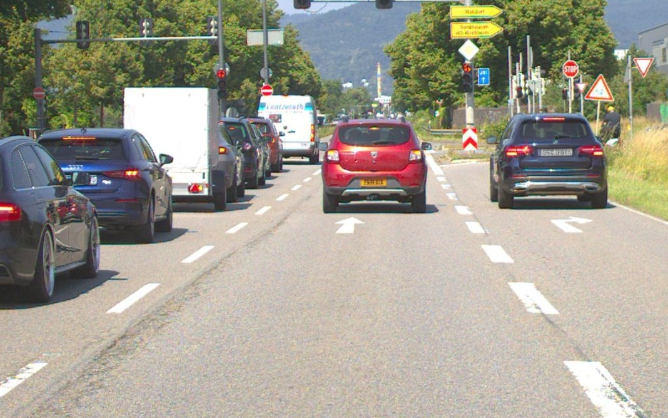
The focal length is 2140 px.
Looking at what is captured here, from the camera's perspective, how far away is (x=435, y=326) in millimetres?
15948

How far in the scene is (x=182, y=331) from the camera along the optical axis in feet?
51.5

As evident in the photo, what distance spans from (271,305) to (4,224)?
2317mm

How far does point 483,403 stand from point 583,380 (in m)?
1.02

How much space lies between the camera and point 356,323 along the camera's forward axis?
1618cm

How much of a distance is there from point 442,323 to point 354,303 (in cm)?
179

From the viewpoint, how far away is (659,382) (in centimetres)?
1265

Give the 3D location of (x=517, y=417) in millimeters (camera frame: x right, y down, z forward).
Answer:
(953, 1076, 11113)

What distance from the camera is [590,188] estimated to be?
116ft

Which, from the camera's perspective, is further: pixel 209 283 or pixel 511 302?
pixel 209 283

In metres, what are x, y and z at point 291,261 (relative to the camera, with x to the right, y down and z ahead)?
(-0.46, 0.57, 23.32)

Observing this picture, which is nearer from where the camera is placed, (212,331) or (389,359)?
(389,359)

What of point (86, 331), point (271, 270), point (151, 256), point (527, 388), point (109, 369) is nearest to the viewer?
point (527, 388)

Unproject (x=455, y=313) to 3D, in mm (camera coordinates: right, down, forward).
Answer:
(971, 829, 17091)

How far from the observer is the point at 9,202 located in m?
17.1

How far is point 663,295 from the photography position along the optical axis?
18.6 m

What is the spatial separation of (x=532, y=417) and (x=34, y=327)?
5943 millimetres

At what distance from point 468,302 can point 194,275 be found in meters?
3.90

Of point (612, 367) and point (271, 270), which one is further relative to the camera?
point (271, 270)

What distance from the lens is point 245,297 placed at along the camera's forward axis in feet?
61.5

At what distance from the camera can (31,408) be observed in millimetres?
11570

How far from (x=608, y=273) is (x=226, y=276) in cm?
379

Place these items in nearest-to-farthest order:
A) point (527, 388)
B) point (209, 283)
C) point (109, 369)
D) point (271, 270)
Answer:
point (527, 388)
point (109, 369)
point (209, 283)
point (271, 270)
